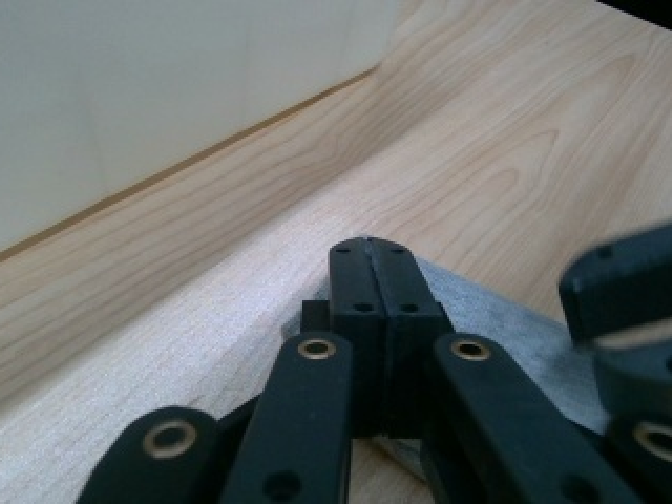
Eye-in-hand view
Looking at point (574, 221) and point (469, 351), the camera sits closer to point (469, 351).
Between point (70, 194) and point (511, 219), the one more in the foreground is point (70, 194).
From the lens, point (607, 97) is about 10.4 in away.
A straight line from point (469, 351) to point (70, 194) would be 4.6 in long.
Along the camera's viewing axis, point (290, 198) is 6.4 in out.
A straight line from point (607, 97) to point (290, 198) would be 8.3 in long.
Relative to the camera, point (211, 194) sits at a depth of 6.2 in.
